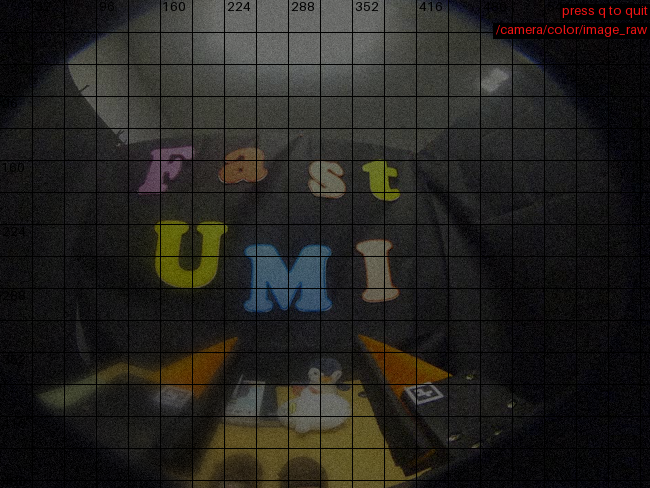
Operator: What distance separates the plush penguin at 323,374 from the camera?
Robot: Approx. 54.2cm.
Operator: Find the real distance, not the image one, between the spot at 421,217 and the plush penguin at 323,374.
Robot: Approx. 89.3cm.
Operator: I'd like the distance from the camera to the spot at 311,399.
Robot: Approx. 46.0cm.
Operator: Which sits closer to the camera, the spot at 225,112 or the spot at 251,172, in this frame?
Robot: The spot at 251,172.
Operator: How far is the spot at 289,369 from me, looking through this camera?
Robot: Approx. 77.3cm.
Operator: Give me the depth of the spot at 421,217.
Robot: Approx. 103.5cm.
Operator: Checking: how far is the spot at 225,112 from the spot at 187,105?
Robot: Approx. 48.8cm.
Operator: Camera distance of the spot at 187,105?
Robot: Approx. 168.7cm.
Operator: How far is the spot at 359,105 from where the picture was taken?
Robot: Approx. 190.0cm.
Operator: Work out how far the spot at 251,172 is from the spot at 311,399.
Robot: Approx. 107.7cm.
